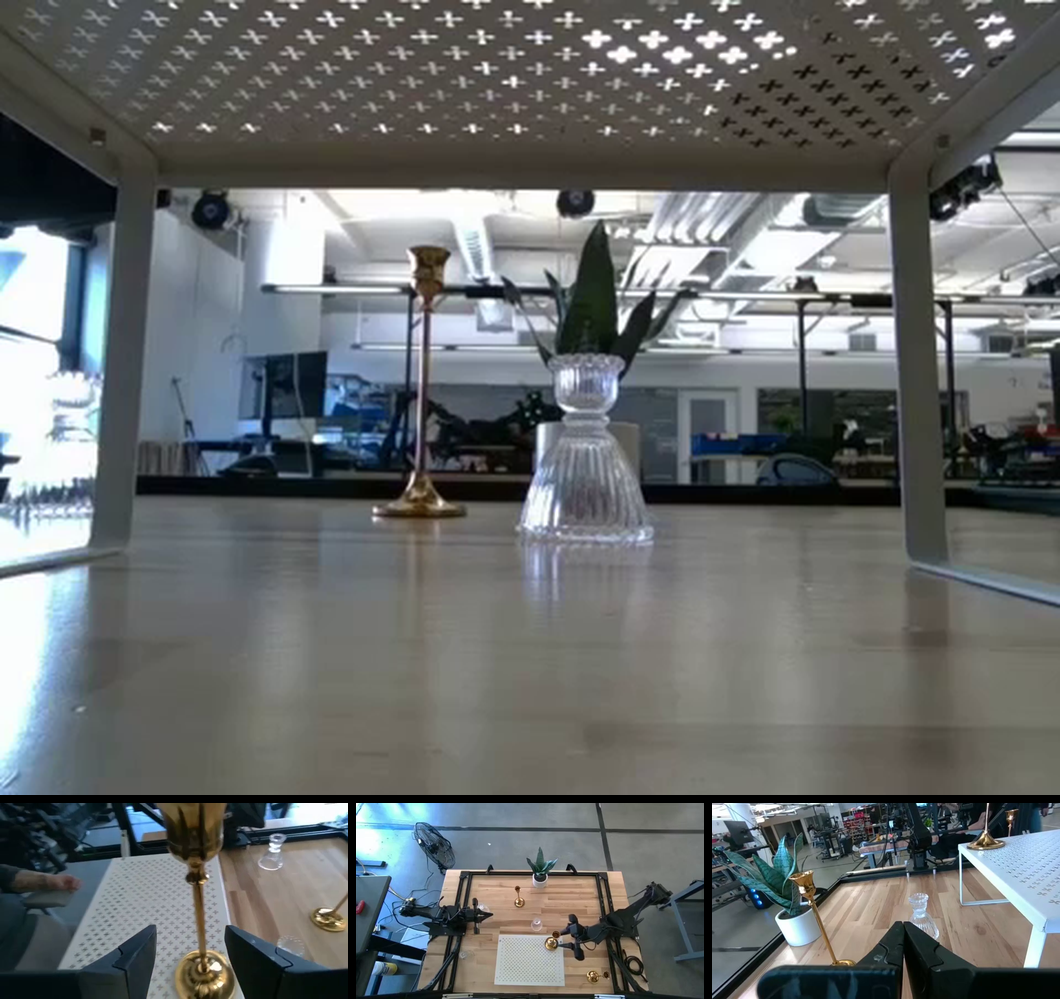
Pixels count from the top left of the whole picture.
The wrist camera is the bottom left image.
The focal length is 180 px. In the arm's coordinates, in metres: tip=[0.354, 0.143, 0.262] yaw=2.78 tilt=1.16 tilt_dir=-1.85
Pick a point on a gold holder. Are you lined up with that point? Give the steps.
Gold holder: pixel (200, 912)
Spot straight below the gripper: (205, 990)
Error right in the picture ~ 0.006 m (measured in the arm's xy plane; from this camera angle, the point appears left of the landing spot)
Error up in the picture ~ 0.011 m
Picture right, in the arm's axes = (cos(yaw), sin(yaw)) = (cos(2.78), sin(2.78)) = (-0.935, 0.354)
Picture up, in the arm's axes = (-sin(yaw), cos(yaw)) = (-0.354, -0.935)
Move = error right * picture right + error up * picture up = 0.006 * (-0.935, 0.354) + 0.011 * (-0.354, -0.935) = (-0.010, -0.008) m
Goal = tip + move = (0.354, 0.143) + (-0.010, -0.008) = (0.344, 0.135) m
Length of the move = sqrt((-0.010)**2 + (-0.008)**2) = 0.013 m
Lined up (within 0.02 m)? 0.013 < 0.02, so yes
